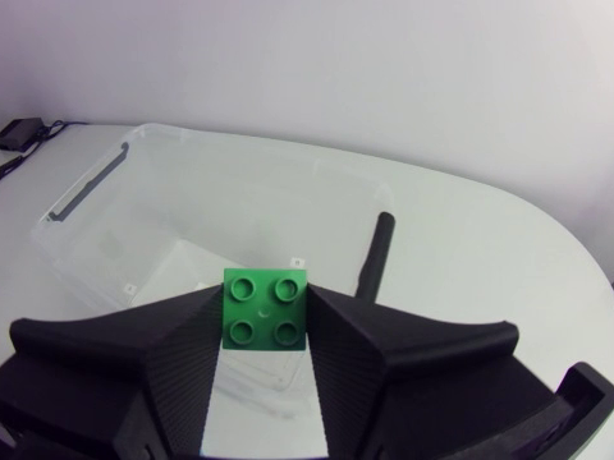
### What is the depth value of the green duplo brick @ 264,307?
around 3.9 inches

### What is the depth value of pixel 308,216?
around 11.1 inches

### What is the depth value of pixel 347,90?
around 18.2 inches

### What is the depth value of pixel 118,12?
around 14.3 inches

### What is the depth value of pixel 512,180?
around 20.2 inches

